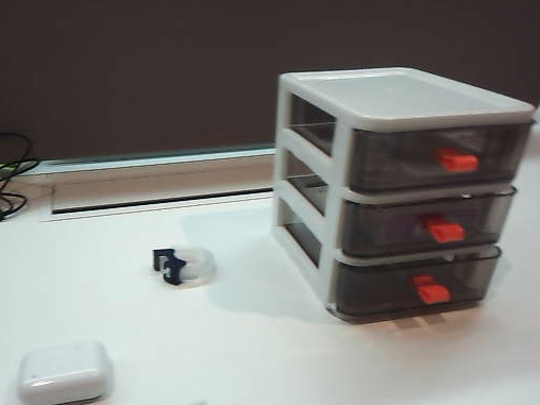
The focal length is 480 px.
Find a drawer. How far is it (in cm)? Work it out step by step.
Location: (386, 229)
Opposite edges: (341, 230), (504, 216)
Apparent size = sqrt((504 - 341)**2 + (230 - 216)**2) = 164 px
Actual size ~ 12.0 cm
Distance from the camera = focal length * actual size / apparent size = 480 * 12.0 / 164 = 35.1 cm
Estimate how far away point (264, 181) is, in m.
0.619
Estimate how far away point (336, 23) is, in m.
0.635
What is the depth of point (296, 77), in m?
0.412
